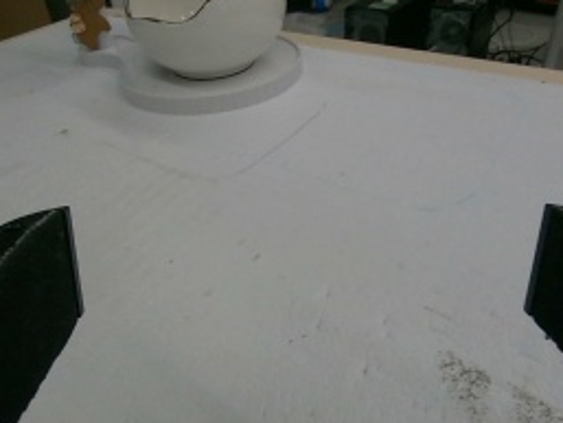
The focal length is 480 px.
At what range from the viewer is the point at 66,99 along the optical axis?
1.372 feet

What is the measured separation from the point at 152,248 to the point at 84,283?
0.038 meters

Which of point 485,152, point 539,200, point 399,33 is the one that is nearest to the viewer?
point 539,200

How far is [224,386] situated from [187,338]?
2.9cm

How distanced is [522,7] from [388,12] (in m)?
1.416

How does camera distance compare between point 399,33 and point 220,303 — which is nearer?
point 220,303

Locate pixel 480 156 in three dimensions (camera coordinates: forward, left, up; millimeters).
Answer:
(303, -123, 34)

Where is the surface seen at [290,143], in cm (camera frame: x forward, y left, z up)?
(32.9, -0.6, 4.7)

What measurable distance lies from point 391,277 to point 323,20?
2701mm

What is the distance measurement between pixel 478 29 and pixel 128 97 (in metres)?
1.557

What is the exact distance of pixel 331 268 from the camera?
0.763 feet

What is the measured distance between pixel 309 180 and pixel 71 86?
0.285m

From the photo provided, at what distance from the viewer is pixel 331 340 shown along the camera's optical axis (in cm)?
19.9

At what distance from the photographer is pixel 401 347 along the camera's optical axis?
0.195 metres

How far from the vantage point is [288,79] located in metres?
0.400

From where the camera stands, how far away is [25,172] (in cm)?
32.0

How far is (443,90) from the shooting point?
379 millimetres

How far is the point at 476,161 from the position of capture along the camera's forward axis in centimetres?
29.9

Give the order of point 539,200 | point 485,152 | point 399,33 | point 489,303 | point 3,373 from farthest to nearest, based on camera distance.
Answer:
point 399,33 → point 485,152 → point 539,200 → point 489,303 → point 3,373

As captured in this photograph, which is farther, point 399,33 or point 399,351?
point 399,33

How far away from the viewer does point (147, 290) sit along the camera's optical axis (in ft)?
0.741

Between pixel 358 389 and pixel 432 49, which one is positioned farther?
pixel 432 49

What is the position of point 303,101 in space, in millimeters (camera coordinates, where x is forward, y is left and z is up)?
(379, -17, 87)
